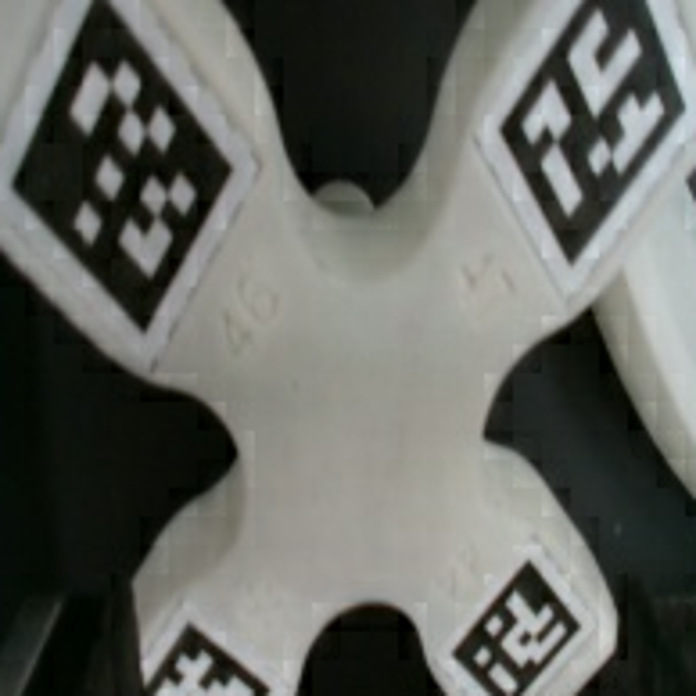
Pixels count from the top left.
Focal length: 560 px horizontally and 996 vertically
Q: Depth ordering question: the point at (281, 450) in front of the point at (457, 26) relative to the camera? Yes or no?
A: yes
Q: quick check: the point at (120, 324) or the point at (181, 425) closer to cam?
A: the point at (120, 324)
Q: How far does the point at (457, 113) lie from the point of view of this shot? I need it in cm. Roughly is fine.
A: ~8 centimetres
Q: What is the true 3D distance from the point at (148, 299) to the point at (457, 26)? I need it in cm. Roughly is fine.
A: ~8 centimetres
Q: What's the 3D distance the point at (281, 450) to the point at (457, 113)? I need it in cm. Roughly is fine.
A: ~4 centimetres
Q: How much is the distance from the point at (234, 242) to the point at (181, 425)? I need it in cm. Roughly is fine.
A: ~6 centimetres
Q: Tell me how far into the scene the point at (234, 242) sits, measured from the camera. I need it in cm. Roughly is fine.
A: ~8 centimetres
